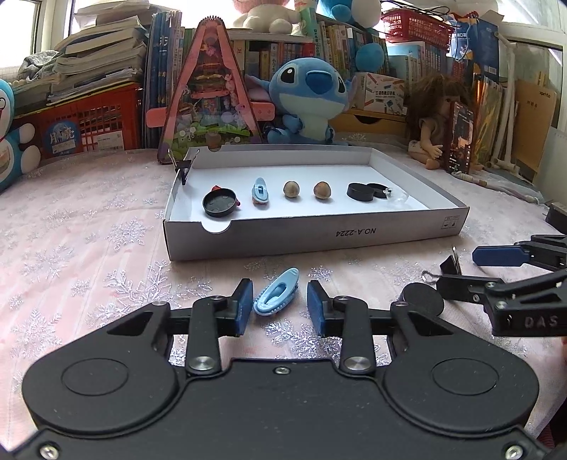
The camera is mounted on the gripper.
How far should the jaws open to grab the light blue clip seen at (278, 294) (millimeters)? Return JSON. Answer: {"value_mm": 17}
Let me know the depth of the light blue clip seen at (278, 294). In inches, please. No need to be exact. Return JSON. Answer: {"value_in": 6}
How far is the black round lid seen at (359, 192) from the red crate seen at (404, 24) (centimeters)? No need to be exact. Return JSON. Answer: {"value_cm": 60}
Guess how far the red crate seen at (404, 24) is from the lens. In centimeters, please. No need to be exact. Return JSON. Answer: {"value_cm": 51}
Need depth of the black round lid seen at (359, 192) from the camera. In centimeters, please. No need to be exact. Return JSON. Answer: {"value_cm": 30}
